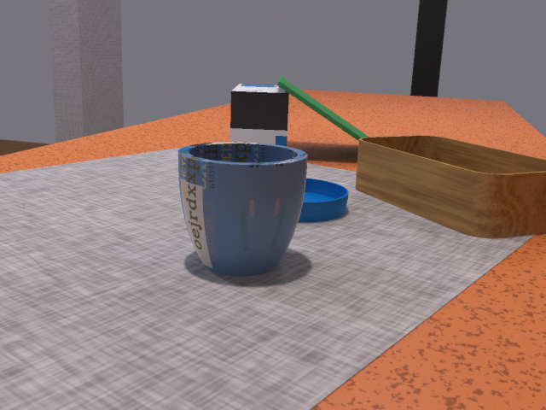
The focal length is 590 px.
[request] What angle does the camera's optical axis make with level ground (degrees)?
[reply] 15 deg
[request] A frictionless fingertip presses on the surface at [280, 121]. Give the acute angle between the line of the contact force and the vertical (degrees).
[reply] 90 deg
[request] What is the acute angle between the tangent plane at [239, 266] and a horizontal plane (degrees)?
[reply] 63 deg
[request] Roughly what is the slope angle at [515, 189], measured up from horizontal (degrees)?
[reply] 90 deg
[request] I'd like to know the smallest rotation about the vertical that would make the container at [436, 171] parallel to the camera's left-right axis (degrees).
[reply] 65 deg
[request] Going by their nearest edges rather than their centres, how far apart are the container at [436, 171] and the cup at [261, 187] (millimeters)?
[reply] 110 mm
